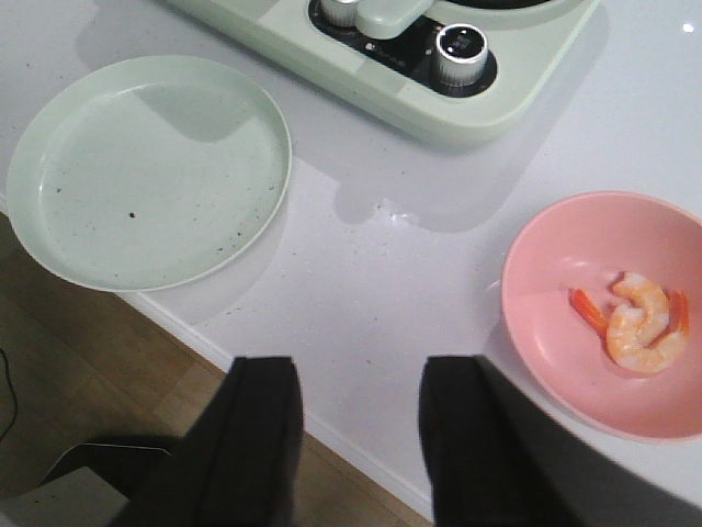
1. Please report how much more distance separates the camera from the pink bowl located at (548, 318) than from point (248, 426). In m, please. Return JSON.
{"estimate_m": 0.239}
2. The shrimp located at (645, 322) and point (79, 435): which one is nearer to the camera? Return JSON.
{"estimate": "shrimp located at (645, 322)"}
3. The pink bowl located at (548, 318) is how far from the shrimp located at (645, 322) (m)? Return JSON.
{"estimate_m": 0.053}
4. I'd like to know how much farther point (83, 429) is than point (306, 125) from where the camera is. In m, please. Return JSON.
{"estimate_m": 0.644}
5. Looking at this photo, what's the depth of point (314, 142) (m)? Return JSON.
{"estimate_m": 0.388}
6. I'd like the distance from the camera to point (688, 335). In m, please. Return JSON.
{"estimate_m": 0.313}
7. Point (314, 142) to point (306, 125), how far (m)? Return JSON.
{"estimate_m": 0.016}
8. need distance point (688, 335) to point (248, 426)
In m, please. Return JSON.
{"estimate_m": 0.310}
